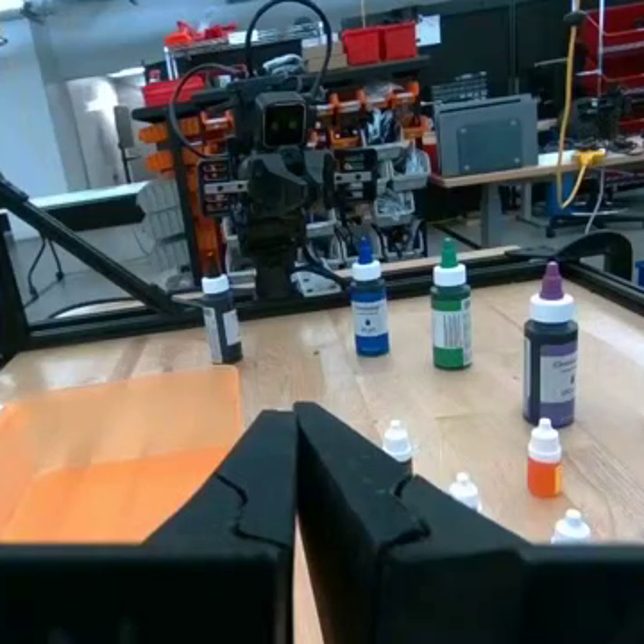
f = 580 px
### Tell me the sideways distance I'd have to cover to line up with the orange bottle. I need it in inches. Digits only. Positive means right.
6.8

### How deep is the orange bottle relative to the fingertips, in the gripper's pointing direction? I need it in inches. Digits only.
7.8

### How much higher or lower than the tool line is the orange bottle, as seen by the wrist camera? I need it in inches. Digits only. Use signs: + is down.
5.4

